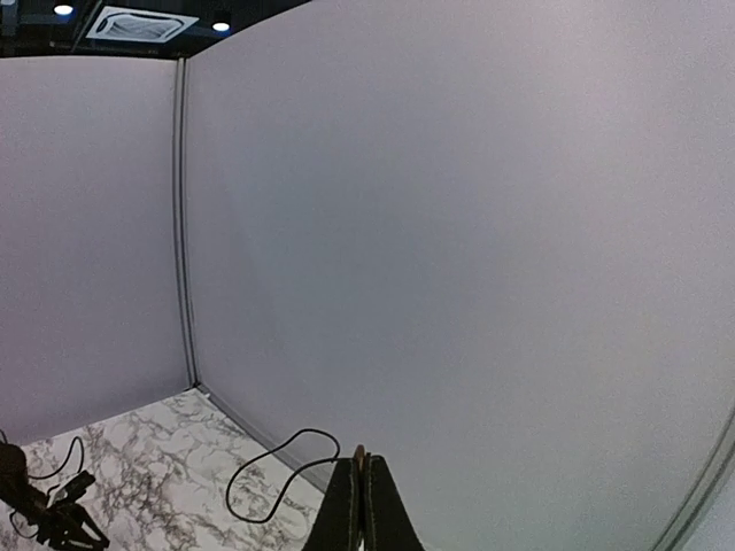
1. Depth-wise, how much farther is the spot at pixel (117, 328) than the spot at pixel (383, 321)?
About 0.341 m further away.
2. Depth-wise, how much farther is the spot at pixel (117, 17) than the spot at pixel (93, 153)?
About 1.834 m further away.
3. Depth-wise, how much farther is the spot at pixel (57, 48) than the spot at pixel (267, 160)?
About 2.154 m further away.
